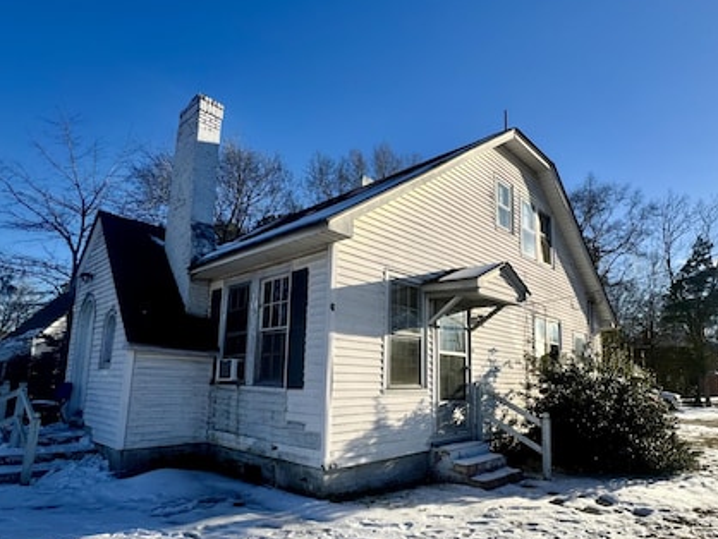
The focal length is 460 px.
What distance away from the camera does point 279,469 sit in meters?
6.94

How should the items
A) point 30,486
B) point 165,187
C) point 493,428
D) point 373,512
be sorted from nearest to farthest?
point 373,512, point 30,486, point 493,428, point 165,187

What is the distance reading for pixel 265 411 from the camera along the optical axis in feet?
24.2

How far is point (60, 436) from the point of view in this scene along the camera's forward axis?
8768mm

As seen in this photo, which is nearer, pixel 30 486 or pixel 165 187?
pixel 30 486

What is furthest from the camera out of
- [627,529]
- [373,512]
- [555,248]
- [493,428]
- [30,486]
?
[555,248]

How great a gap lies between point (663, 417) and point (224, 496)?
24.9 ft

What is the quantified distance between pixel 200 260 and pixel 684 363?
108ft

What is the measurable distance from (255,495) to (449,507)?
110 inches

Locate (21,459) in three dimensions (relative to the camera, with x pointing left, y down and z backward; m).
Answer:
(5.31, 3.05, -7.59)

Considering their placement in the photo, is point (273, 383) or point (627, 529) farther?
point (273, 383)

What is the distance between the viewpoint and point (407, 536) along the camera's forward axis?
470 cm

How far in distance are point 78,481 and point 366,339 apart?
493cm

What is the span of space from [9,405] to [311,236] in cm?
1059

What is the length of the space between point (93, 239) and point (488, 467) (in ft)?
31.0

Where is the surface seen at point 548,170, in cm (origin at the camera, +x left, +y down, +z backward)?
(-491, -249, -1177)

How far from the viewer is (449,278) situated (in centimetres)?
759

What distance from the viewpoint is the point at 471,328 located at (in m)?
8.87

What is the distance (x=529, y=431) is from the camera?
367 inches

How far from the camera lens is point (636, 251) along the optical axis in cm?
2844

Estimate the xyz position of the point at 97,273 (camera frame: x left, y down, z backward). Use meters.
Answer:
(5.42, 0.15, -10.26)

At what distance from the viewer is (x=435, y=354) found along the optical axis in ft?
26.5
